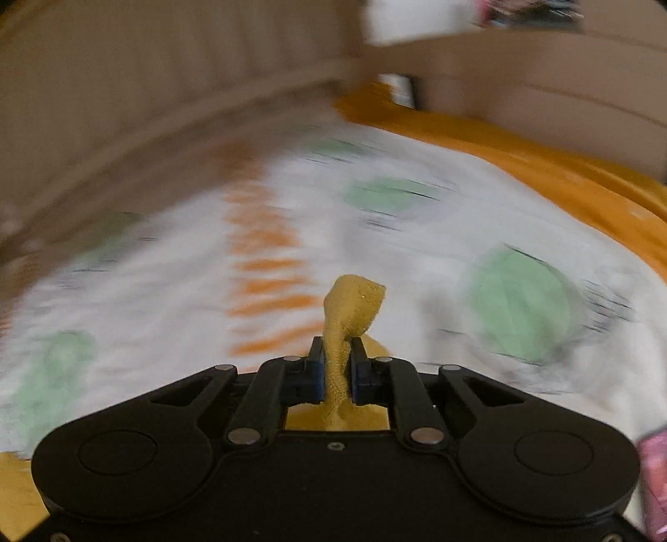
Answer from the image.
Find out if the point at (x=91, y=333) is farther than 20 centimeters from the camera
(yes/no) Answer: yes
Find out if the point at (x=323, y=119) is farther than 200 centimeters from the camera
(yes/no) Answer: no
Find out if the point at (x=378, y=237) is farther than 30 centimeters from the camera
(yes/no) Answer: yes
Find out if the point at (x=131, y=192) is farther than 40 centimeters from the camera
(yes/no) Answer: yes
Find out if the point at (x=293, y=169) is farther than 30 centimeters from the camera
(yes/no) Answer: yes
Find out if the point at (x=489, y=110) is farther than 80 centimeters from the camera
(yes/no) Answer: no
